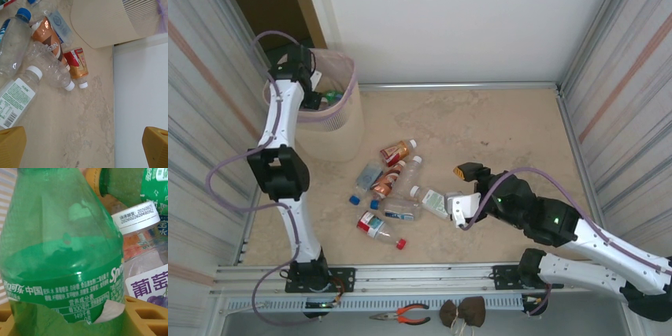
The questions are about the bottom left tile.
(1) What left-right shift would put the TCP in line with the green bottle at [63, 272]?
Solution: 0.4 cm to the left
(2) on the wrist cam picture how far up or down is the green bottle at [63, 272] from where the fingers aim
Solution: 4.4 cm up
